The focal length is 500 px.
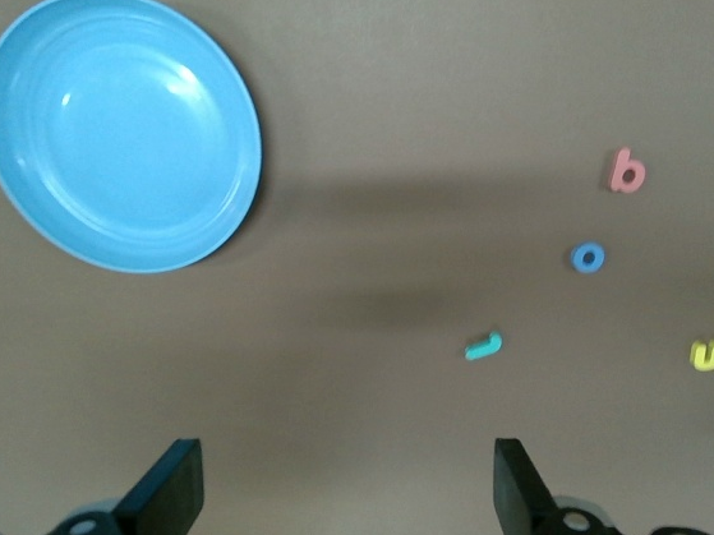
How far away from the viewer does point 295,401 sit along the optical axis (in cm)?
45.2

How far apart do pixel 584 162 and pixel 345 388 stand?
0.905ft

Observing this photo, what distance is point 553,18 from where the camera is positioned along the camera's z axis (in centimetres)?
34.3

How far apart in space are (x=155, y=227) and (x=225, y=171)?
7.4 cm

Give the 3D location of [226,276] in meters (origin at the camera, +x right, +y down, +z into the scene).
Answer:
(-0.107, 0.007, 0.415)

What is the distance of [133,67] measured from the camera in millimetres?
361

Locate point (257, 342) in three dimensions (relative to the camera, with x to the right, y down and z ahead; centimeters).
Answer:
(-8.6, 6.5, 43.4)

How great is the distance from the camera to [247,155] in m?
0.37

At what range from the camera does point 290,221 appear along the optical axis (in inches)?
15.66

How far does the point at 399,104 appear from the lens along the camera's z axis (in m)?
0.37

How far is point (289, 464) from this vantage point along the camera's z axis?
47.5cm

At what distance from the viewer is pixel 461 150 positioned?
14.76 inches

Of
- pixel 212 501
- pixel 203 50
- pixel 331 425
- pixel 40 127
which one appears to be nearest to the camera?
pixel 203 50

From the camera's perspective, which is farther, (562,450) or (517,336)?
(562,450)

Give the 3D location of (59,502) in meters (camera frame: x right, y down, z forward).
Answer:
(-0.291, 0.230, 0.498)

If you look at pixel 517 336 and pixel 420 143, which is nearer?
pixel 420 143

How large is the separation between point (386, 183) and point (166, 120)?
0.559 feet

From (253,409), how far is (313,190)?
8.25 inches

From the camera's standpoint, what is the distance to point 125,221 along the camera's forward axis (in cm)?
39.6

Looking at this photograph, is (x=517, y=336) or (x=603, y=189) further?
(x=517, y=336)

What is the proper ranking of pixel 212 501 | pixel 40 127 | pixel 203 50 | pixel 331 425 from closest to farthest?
pixel 203 50, pixel 40 127, pixel 331 425, pixel 212 501

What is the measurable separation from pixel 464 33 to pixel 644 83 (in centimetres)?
14.0

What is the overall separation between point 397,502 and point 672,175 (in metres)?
0.38
